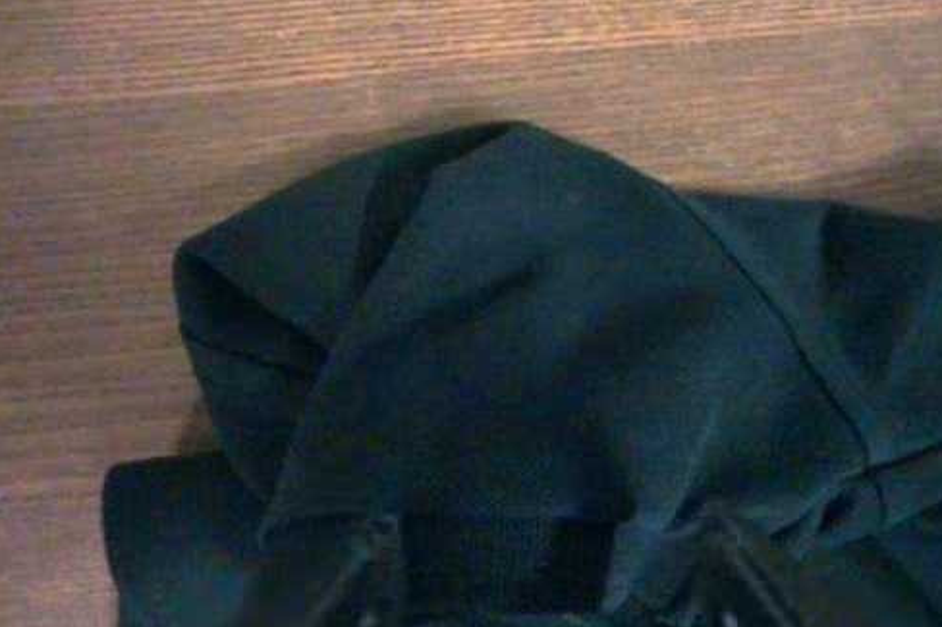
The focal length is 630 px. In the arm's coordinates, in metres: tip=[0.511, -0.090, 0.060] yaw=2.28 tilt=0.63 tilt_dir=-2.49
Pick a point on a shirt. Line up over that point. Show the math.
Shirt: pixel (553, 311)
Spot straight below the gripper: (543, 513)
Offset right in the image ≈ 0.001 m
Offset up in the image ≈ 0.040 m
Image right, in the arm's axes = (cos(yaw), sin(yaw)) = (cos(2.28), sin(2.28)) = (-0.651, 0.759)
Image up, in the arm's axes = (-sin(yaw), cos(yaw)) = (-0.759, -0.651)
Move = offset right × image right + offset up × image up = 0.001 × (-0.651, 0.759) + 0.040 × (-0.759, -0.651) = (-0.031, -0.025) m
Target = tip + move = (0.511, -0.090) + (-0.031, -0.025) = (0.480, -0.115) m
Length of the move = √((-0.031)² + (-0.025)²) = 0.040 m
Already lined up (within 0.02 m)? 0.040 ≥ 0.02, so no
